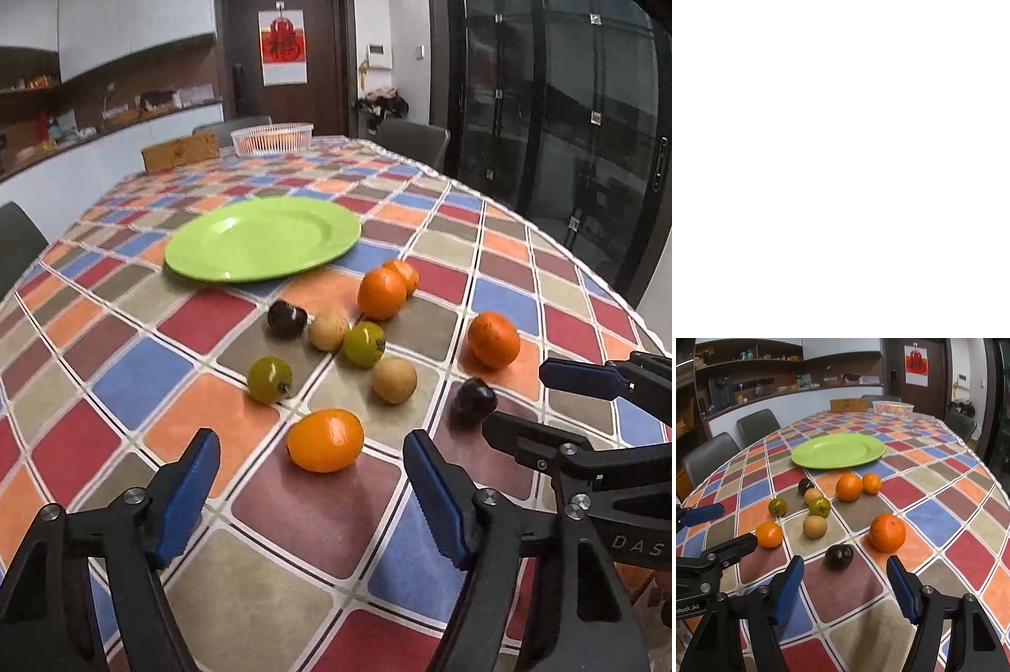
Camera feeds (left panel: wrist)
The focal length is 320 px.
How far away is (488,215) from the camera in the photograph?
1.481 ft

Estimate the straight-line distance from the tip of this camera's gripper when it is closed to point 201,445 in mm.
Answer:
47

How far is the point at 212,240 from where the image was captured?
1.134 ft

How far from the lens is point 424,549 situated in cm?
12.2

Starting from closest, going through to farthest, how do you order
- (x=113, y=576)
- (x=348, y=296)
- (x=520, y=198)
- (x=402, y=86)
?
(x=113, y=576)
(x=348, y=296)
(x=520, y=198)
(x=402, y=86)

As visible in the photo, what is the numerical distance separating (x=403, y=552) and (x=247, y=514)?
0.257 feet

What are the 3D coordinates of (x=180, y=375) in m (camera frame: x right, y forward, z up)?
(-0.108, 0.201, -0.026)

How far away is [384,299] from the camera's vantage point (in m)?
0.222

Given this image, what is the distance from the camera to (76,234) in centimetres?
46.4

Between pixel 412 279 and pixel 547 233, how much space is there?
1392mm

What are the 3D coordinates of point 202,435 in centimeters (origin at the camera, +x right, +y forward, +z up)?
(-4.7, 10.2, -3.5)

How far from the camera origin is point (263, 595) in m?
0.104

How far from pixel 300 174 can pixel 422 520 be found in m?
0.642

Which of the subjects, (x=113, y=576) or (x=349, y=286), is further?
(x=349, y=286)

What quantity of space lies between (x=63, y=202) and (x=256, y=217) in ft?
4.799

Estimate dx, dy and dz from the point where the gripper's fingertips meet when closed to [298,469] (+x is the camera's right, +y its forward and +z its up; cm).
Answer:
(-0.9, 2.6, -2.8)

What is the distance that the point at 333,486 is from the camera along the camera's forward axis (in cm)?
14.8

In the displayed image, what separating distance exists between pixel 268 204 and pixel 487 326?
32.9 centimetres

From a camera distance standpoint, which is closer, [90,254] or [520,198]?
[90,254]

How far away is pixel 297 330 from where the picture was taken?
22.3cm

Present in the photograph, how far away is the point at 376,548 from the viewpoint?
0.406 feet

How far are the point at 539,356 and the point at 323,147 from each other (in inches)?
36.80

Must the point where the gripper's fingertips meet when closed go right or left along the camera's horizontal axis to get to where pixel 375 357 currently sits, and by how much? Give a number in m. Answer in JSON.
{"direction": "right", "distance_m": 0.035}

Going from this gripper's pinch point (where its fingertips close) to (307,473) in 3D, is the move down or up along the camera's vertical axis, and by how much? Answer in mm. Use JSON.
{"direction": "down", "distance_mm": 30}

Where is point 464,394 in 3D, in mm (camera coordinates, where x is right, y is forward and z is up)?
(73, 168, -33)

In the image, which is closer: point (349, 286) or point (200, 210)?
point (349, 286)

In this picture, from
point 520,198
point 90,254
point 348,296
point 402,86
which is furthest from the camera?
point 402,86
